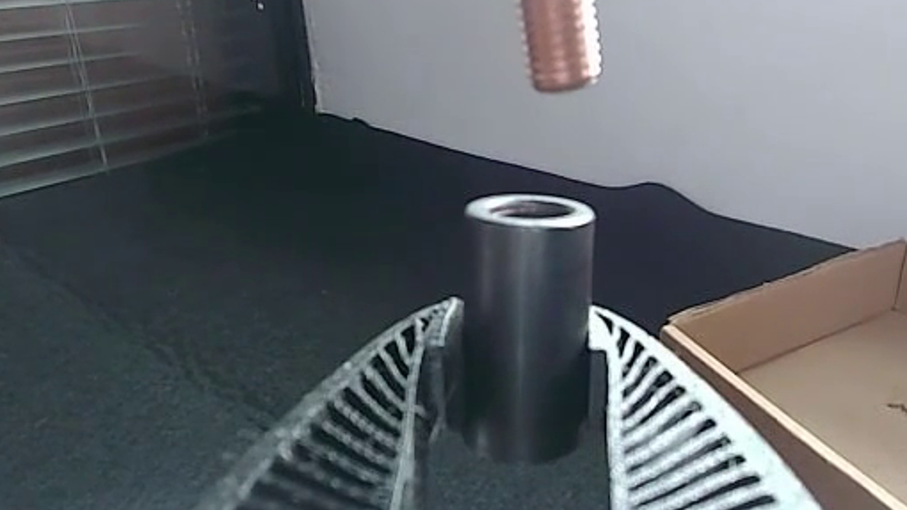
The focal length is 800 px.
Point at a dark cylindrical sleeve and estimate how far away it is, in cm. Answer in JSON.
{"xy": [529, 253], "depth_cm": 11.4}
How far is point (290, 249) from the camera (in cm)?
51.7
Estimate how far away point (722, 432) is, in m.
0.099
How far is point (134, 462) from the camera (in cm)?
33.5
